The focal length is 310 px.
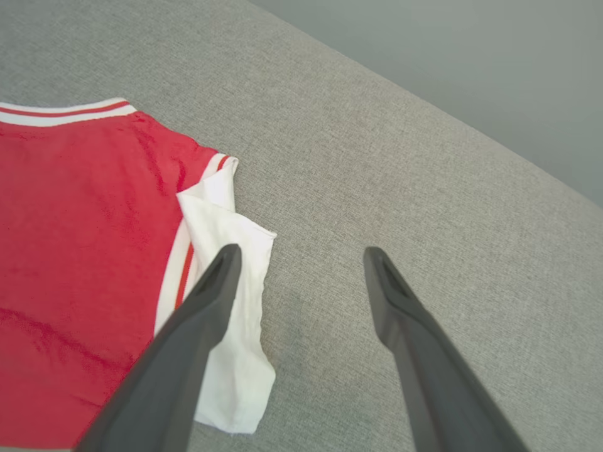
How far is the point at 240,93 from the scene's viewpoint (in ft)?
0.809

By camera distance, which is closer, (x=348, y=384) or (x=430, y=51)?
(x=348, y=384)

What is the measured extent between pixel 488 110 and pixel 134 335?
52.5 cm

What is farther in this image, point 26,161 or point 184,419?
point 26,161

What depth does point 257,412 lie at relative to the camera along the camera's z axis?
0.556 feet

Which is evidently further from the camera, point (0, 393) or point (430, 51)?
point (430, 51)

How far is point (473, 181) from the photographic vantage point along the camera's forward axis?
0.273 meters

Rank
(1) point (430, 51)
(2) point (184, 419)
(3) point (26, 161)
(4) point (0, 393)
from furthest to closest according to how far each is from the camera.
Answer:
(1) point (430, 51) > (3) point (26, 161) > (4) point (0, 393) > (2) point (184, 419)

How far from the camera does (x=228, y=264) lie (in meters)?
0.094

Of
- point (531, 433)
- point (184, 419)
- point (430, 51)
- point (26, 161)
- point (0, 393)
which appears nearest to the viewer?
point (184, 419)

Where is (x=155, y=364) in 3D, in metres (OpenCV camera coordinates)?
(-0.030, 0.028, 0.062)

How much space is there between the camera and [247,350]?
173mm

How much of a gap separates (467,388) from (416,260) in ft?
0.582

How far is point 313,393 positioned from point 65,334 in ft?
0.488

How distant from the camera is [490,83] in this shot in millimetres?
425

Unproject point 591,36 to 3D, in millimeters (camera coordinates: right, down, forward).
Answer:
(312, -204, 324)

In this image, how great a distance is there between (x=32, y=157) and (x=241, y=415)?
0.211 meters

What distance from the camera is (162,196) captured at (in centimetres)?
19.8

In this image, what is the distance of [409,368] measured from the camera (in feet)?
0.239

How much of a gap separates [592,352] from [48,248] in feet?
1.328

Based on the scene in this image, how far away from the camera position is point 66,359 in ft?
0.533

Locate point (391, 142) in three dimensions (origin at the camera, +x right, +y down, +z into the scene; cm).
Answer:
(7.7, -7.2, 26.7)

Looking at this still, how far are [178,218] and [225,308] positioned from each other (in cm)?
12.4
